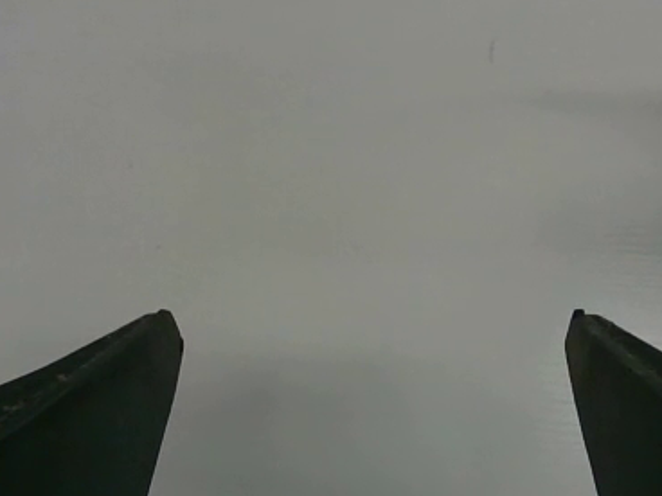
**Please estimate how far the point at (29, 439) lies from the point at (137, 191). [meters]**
0.331 meters.

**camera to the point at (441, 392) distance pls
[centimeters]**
34.6 centimeters.

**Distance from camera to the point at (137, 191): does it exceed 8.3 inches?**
Yes.

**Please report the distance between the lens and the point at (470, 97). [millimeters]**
375 millimeters.

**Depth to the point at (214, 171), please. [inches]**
15.9 inches.

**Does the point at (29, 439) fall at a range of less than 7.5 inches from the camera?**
Yes.

